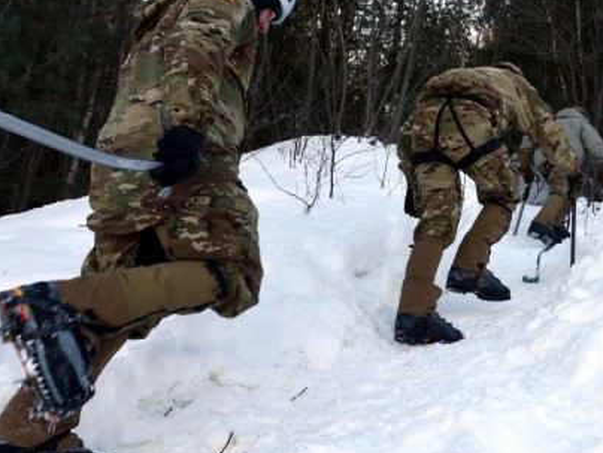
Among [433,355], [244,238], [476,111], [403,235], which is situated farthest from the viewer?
[403,235]

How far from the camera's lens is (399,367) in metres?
3.16

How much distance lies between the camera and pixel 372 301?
4224mm

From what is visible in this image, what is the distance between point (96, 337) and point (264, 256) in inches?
85.6

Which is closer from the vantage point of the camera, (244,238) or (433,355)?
(244,238)

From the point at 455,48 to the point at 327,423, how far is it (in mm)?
14689

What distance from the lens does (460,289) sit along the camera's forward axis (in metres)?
4.03

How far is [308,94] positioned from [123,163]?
8605 millimetres

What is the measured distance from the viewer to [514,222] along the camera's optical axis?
7241mm

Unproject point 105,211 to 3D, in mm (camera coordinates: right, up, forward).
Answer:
(-633, 48, 2314)

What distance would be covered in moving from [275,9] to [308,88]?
8595 millimetres

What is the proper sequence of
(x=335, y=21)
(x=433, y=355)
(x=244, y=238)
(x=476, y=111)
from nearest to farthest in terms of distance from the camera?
1. (x=244, y=238)
2. (x=433, y=355)
3. (x=476, y=111)
4. (x=335, y=21)

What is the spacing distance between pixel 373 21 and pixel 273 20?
9.93m

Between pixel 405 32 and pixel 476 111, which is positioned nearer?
pixel 476 111

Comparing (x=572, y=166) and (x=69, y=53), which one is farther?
(x=69, y=53)

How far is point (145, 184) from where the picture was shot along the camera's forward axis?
2262mm

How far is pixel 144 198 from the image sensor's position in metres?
2.26

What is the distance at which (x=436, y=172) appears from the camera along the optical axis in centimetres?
389

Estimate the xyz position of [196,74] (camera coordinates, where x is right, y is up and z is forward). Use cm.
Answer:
(-32, 47, 218)

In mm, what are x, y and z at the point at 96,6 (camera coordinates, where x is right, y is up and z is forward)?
(-4220, 4537, 14773)

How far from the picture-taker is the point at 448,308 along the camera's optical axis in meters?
4.32

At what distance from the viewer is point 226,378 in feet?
9.39

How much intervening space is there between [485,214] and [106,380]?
2.49 meters
